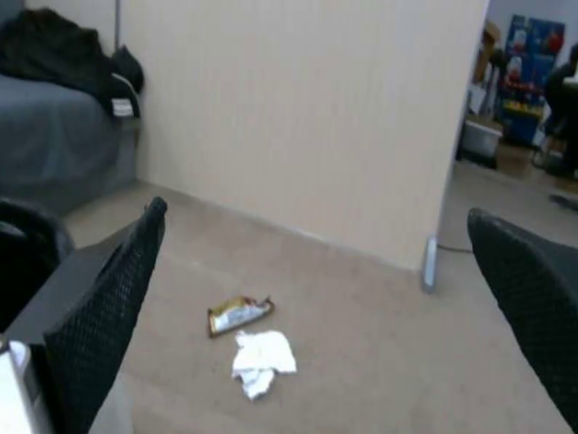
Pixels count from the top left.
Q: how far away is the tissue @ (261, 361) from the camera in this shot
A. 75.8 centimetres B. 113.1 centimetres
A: A
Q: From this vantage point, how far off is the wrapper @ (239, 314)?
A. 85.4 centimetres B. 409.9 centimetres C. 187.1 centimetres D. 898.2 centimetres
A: A
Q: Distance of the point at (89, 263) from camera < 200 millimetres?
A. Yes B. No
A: A
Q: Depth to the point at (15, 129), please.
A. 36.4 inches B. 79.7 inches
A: A
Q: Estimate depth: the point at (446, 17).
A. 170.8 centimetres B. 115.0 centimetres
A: B
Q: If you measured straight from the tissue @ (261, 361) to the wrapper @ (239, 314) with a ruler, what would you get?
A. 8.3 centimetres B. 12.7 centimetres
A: B
